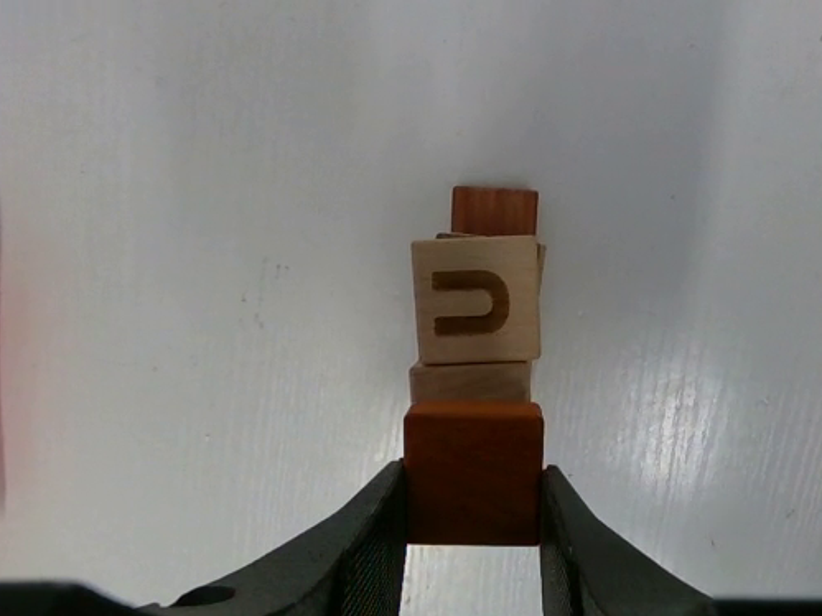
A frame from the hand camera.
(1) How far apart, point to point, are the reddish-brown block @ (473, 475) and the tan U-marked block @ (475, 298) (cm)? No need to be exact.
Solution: Roughly 4 cm.
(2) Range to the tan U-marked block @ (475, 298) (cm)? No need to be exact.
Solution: 15 cm, roughly.
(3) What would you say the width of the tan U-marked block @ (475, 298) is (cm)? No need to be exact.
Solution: Roughly 3 cm.
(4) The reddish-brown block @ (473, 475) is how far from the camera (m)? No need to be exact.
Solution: It's roughly 0.14 m from the lens.
